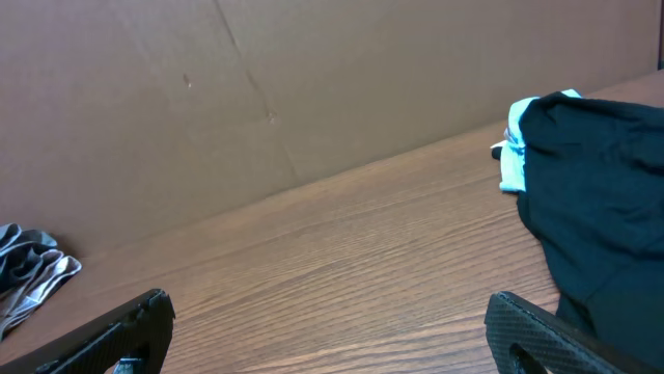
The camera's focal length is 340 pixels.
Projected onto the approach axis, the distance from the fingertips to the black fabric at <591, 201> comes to 0.21 meters.
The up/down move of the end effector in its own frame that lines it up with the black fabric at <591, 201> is 0.07 meters down.
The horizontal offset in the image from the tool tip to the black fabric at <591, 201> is 0.24 meters to the right.
